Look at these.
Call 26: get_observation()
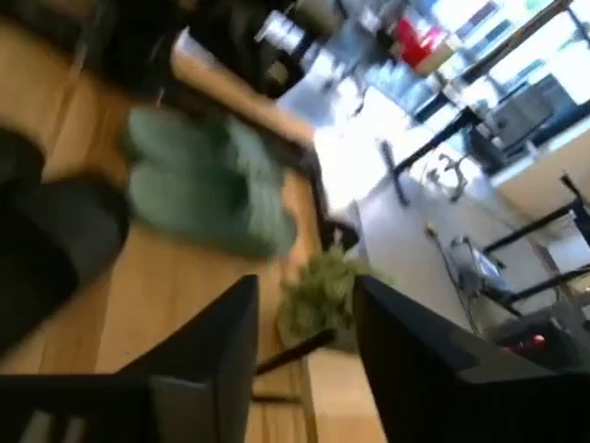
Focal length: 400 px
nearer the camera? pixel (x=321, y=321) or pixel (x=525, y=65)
pixel (x=321, y=321)
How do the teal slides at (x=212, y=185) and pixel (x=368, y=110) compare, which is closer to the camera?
teal slides at (x=212, y=185)
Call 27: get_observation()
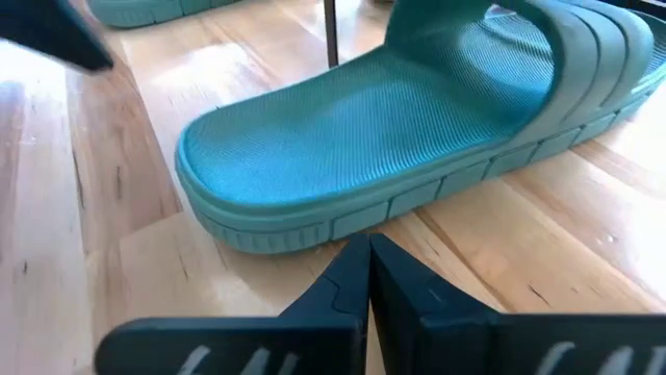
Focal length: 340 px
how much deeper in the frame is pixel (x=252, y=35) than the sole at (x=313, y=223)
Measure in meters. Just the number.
0.16
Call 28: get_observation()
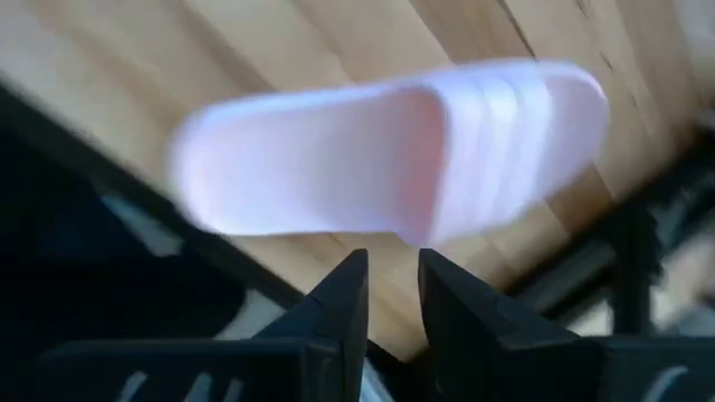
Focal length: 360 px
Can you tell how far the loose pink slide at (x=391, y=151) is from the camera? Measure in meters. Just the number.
0.21
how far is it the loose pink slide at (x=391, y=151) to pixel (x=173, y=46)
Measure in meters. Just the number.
0.13
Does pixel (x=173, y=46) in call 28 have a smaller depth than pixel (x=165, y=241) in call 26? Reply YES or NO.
YES
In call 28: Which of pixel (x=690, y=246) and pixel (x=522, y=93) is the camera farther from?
pixel (x=690, y=246)
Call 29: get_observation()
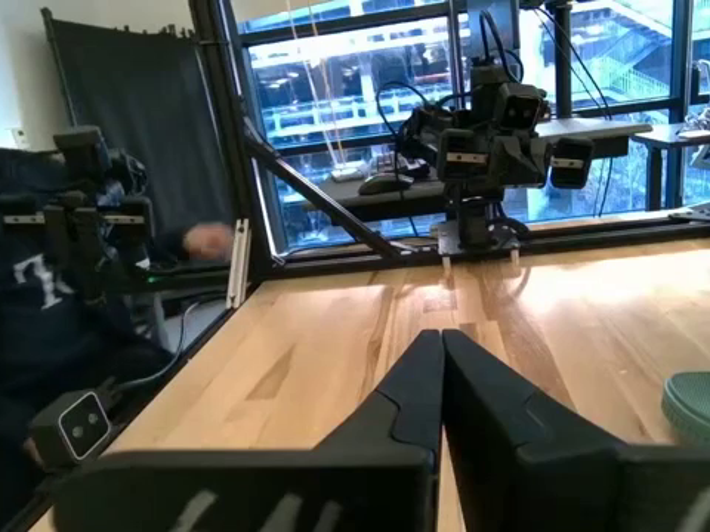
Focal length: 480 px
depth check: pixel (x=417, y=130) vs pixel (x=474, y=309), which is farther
pixel (x=417, y=130)
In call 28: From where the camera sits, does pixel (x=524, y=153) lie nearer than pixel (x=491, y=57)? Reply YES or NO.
YES
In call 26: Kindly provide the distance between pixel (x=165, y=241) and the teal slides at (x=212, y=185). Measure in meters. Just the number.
0.11
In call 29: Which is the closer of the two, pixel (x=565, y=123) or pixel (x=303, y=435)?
pixel (x=303, y=435)
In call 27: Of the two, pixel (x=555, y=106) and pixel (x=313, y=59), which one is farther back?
pixel (x=313, y=59)
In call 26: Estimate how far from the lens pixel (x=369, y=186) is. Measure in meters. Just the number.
3.09
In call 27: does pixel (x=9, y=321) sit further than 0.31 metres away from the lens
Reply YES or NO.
NO
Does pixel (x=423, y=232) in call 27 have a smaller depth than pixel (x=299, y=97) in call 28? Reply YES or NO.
YES
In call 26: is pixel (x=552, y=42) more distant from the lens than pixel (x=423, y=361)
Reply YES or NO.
YES
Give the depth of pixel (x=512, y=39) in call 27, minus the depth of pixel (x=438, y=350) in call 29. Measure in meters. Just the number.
0.09
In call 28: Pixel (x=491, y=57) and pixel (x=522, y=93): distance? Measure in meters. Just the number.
0.06
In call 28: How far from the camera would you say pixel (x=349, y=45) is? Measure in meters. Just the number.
0.21
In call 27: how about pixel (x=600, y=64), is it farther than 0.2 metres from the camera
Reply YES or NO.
NO
